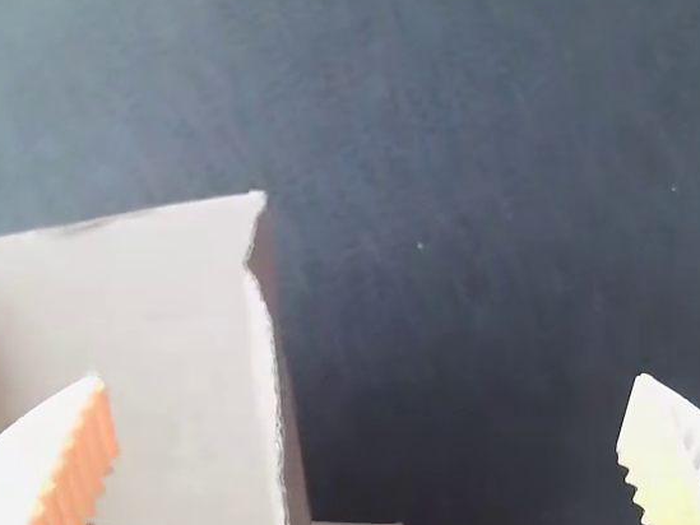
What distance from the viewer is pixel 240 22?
0.420 meters

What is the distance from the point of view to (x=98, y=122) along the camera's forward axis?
0.439 m

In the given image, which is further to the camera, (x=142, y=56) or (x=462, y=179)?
(x=142, y=56)

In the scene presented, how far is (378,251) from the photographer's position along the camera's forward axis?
346mm

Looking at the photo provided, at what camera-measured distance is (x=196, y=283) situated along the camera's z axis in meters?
0.226

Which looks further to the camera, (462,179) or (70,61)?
(70,61)

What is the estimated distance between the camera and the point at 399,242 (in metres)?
0.344

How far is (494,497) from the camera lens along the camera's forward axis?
0.972 ft

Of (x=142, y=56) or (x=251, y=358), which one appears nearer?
(x=251, y=358)

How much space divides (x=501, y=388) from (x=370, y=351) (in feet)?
0.216

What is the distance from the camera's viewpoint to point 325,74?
386mm

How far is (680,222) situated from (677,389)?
0.258ft

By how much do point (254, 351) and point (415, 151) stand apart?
0.556 ft

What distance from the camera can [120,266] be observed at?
0.234 meters

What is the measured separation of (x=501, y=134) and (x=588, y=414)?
0.144 meters

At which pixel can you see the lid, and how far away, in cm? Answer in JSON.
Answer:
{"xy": [135, 365], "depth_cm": 23.7}

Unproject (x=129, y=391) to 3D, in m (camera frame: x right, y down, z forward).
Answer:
(-0.080, 0.046, 0.239)

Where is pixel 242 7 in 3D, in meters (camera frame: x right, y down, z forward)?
(-0.070, -0.167, 0.424)
